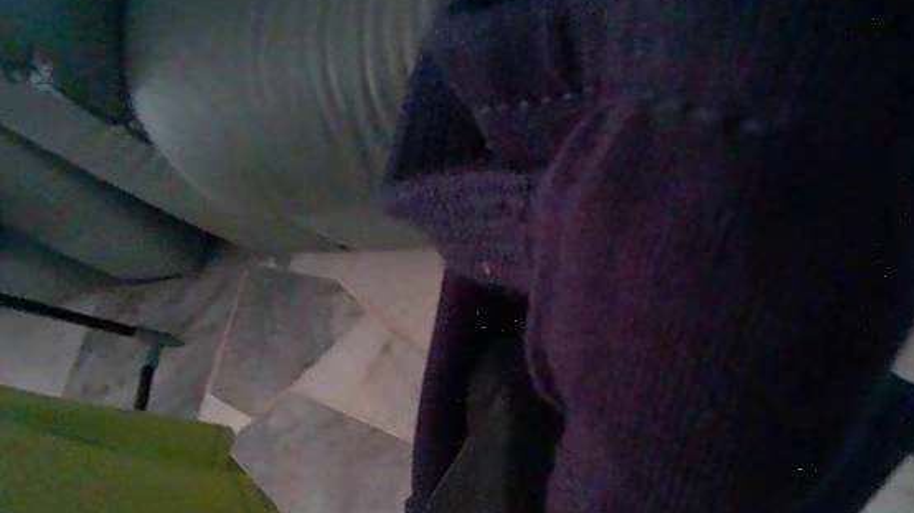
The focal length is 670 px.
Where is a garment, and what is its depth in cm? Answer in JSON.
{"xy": [761, 215], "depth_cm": 5.1}
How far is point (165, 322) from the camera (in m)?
1.019
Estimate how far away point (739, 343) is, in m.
0.053
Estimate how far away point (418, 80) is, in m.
0.076
